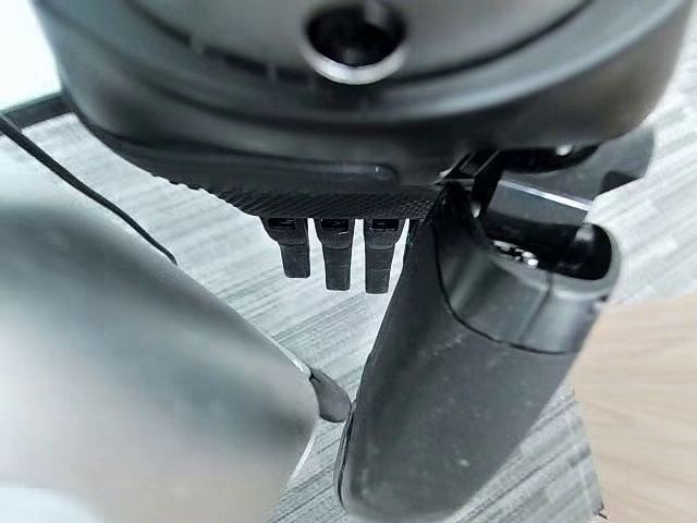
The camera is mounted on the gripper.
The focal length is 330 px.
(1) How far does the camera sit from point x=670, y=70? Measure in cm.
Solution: 4
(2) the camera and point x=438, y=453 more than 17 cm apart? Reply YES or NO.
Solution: NO
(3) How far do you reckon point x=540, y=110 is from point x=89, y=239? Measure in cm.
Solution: 10
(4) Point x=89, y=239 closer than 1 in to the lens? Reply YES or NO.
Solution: NO
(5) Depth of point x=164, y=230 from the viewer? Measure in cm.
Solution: 55
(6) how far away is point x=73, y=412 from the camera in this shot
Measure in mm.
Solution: 75
